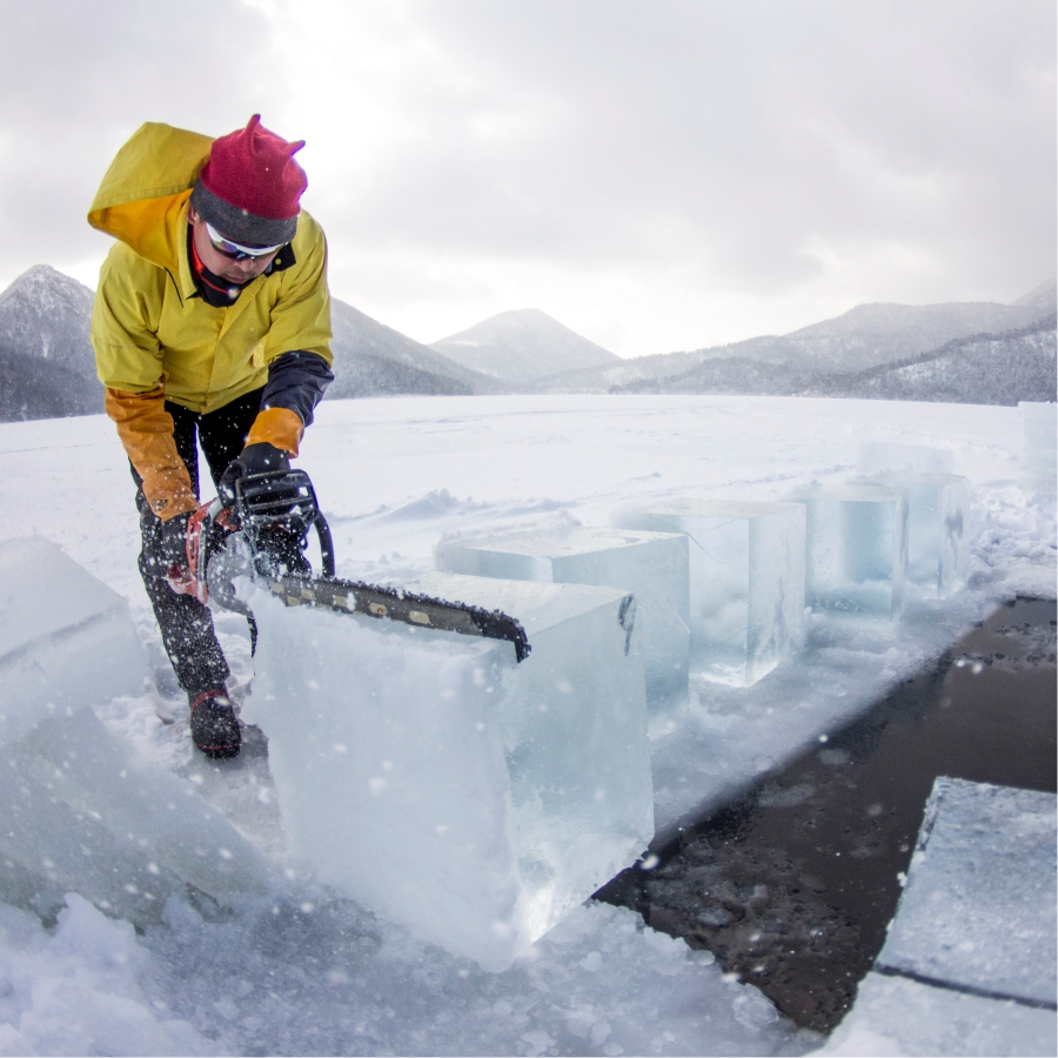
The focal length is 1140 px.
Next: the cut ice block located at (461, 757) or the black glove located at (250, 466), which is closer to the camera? cut ice block
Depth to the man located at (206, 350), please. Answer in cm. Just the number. 255.7
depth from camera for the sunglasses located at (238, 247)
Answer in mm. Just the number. 2232
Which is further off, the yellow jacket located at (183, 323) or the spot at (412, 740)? yellow jacket located at (183, 323)
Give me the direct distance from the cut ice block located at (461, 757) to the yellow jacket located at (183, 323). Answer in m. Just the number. 1.192
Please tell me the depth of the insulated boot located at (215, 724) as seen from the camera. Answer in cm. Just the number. 266.7
